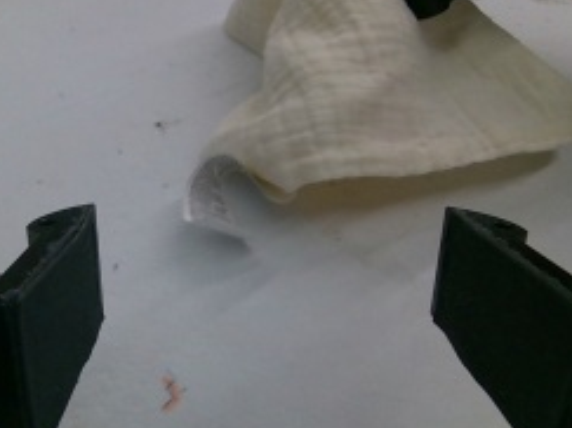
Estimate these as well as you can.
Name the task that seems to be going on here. Probably handling or folding a cloth.
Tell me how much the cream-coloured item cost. The photo doesn't show what the cream-coloured cloth cost, so I can't tell.
Estimate the camera's range to the spot at pixel <396, 386>. Measure in inches. 7in
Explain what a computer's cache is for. A cache keeps frequently used data close at hand so the computer can get to it faster.
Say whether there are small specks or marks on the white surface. Yes, there are.
